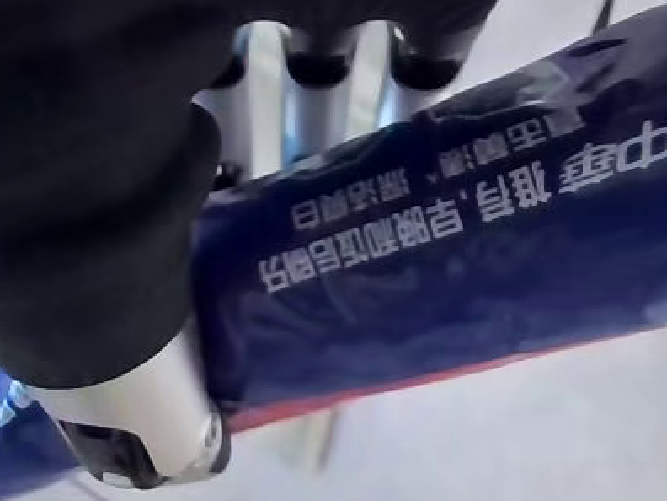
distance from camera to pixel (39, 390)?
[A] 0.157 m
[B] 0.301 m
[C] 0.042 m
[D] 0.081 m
D
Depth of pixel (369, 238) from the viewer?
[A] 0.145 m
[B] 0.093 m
B
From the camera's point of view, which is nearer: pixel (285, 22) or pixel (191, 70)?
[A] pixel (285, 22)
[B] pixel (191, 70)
B
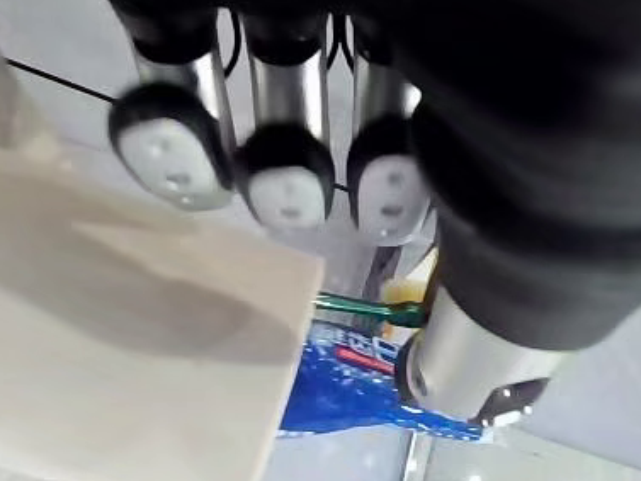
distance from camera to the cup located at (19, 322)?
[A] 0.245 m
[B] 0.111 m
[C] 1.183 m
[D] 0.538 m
B
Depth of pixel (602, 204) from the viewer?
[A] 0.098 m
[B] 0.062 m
B
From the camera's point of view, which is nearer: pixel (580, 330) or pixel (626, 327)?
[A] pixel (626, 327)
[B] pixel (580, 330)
B
